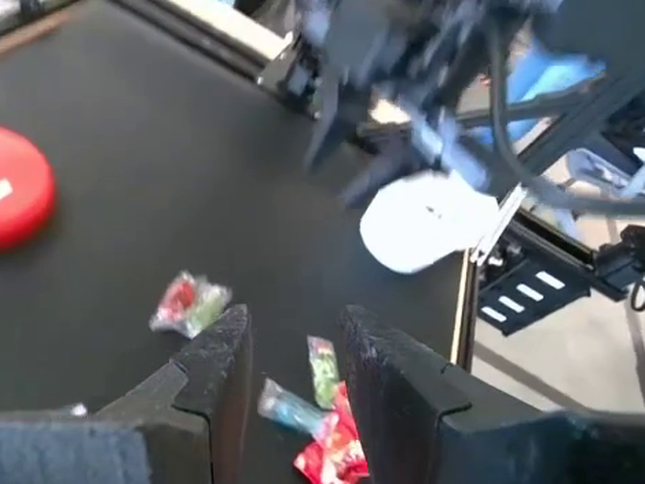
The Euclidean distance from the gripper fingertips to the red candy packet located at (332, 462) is 35 cm.
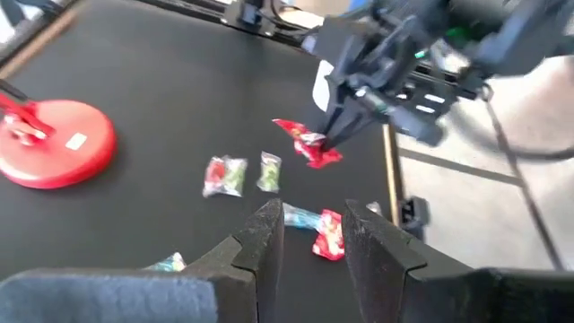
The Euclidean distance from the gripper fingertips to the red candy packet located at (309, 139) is 22 cm.
